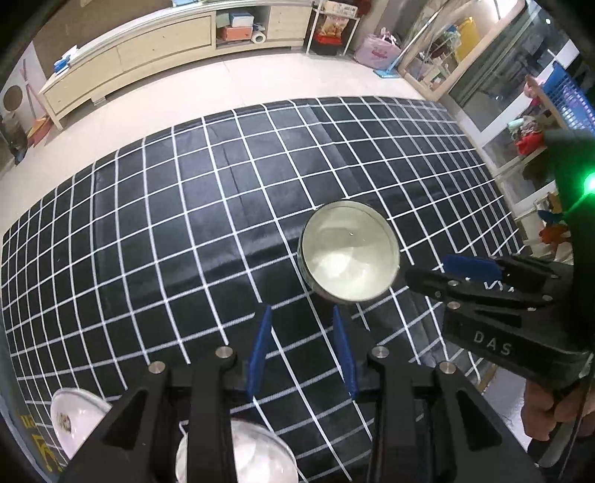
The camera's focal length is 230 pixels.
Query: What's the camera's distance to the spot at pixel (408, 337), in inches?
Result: 9.9in
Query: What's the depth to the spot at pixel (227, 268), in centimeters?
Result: 23.8cm
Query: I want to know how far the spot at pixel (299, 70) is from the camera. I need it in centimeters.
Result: 102.7cm
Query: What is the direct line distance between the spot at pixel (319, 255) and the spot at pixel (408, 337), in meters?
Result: 0.167m
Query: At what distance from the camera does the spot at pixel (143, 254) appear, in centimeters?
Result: 22.2cm
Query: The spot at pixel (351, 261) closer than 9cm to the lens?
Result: no
